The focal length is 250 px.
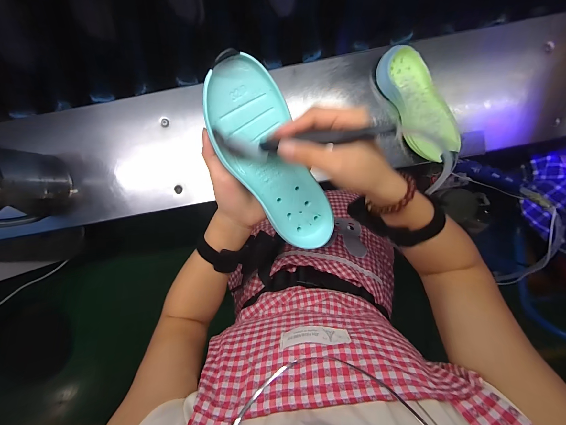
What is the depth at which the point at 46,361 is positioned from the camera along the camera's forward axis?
1.528 meters

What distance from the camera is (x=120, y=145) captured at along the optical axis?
524 mm

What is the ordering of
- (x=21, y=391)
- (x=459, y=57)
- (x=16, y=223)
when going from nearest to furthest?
1. (x=16, y=223)
2. (x=459, y=57)
3. (x=21, y=391)

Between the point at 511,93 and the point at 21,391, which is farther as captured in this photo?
the point at 21,391

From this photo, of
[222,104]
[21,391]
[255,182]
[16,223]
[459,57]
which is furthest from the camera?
[21,391]

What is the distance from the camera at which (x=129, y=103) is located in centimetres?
50.3

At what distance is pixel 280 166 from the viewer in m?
0.291

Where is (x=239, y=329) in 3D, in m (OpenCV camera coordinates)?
(-0.050, 0.136, 0.294)

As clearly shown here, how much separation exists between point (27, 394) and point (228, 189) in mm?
2214

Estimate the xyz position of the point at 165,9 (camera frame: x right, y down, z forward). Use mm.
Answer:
(-241, -416, 519)

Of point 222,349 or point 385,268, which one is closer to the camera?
point 222,349

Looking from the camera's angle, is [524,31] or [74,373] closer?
[524,31]

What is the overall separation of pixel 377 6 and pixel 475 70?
247mm

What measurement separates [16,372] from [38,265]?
93.7 cm

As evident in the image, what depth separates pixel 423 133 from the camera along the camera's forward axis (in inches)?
19.72

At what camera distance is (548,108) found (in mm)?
531

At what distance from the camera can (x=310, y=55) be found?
0.546 m

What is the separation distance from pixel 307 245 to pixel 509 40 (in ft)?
1.916

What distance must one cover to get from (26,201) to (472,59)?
0.960m

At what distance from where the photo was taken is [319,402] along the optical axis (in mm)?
191

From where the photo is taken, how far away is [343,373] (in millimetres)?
207

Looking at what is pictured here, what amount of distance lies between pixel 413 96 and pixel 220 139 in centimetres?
41.6

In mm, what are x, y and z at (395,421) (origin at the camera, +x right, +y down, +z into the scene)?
(78, 146, 177)
